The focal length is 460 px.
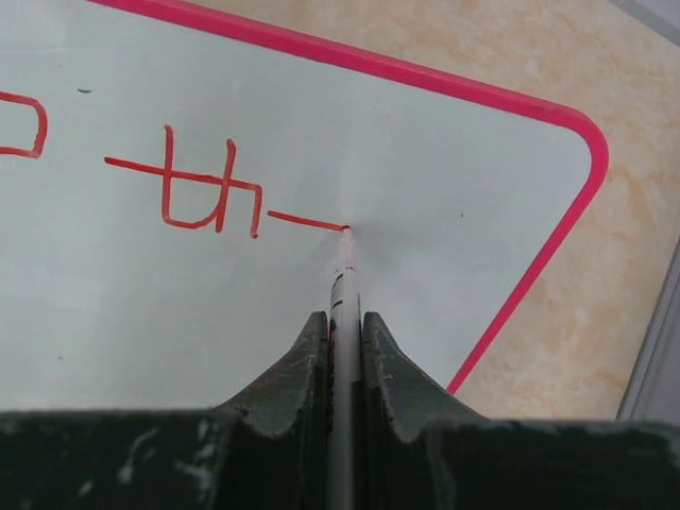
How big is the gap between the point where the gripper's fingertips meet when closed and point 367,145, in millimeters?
63

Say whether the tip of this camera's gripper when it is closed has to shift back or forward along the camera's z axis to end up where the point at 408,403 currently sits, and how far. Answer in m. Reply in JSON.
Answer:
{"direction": "back", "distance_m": 0.075}

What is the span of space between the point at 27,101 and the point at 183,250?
0.07 meters

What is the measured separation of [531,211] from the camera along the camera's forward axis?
0.18 metres

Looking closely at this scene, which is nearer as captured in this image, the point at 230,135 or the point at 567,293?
the point at 230,135

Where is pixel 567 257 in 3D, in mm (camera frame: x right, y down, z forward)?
(204, 2, 400)

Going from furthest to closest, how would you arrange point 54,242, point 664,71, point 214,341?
1. point 664,71
2. point 214,341
3. point 54,242

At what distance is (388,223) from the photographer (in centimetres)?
18.4

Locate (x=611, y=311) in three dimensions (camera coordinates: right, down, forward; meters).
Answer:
(0.247, 0.052, 0.403)

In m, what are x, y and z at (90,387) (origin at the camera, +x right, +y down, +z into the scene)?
(-0.136, 0.073, 0.256)

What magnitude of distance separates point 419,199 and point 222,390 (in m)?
0.15

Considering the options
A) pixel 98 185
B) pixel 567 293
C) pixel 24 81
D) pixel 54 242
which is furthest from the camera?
pixel 567 293

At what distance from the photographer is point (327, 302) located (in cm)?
21.3

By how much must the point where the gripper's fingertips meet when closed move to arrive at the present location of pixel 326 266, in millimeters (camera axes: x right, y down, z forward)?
(-9, -17, 51)

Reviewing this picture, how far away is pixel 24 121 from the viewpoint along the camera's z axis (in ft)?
0.53

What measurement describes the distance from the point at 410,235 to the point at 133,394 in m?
0.18

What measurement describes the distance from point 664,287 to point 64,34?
48.6 cm

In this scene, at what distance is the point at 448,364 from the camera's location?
0.23 meters

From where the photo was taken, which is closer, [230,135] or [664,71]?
[230,135]

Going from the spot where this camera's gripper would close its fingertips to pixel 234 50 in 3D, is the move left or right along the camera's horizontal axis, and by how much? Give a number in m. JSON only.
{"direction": "left", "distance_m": 0.036}

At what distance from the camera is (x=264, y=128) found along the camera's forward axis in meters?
0.16

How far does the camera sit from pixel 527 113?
0.16m

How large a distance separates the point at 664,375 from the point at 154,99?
48.6 cm

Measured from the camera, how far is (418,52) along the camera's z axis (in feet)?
1.30

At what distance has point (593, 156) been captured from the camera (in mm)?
166

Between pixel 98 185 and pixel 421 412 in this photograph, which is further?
pixel 98 185

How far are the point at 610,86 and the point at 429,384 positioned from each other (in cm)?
45.6
